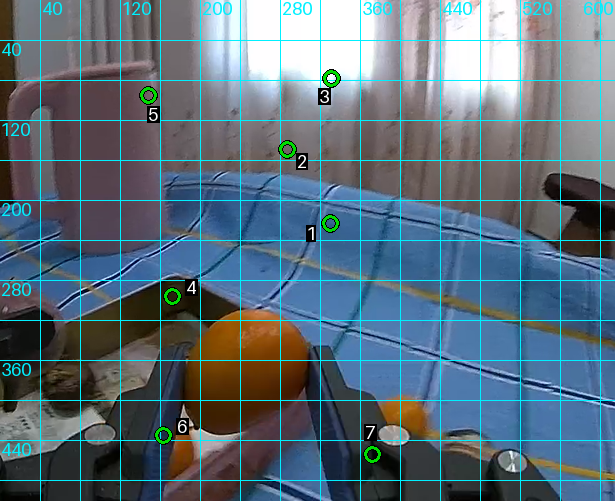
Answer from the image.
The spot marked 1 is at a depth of 44 cm.
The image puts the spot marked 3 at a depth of 123 cm.
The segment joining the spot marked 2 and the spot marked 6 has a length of 125 cm.
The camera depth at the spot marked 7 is 8 cm.
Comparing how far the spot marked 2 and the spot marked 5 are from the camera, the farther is the spot marked 2.
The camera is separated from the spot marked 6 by 8 cm.
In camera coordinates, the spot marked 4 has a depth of 31 cm.
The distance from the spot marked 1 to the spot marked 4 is 20 cm.
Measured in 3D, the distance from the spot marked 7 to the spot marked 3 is 130 cm.
